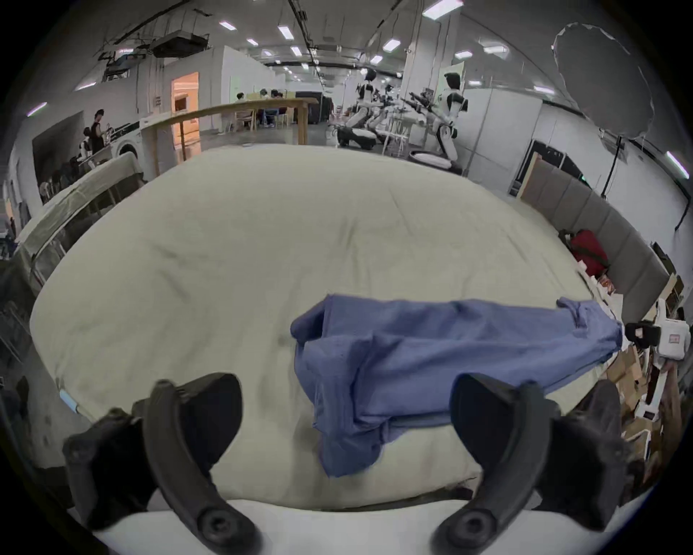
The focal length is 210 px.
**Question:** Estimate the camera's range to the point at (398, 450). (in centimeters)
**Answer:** 11.6

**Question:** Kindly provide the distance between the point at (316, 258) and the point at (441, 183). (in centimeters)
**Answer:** 70.1

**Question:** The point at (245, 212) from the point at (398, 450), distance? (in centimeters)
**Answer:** 40.1

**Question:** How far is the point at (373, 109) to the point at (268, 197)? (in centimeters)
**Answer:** 373.6

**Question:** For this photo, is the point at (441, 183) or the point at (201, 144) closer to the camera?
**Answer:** point at (441, 183)

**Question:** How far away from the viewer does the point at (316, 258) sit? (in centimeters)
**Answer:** 26.5

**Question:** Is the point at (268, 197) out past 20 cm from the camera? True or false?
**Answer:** True

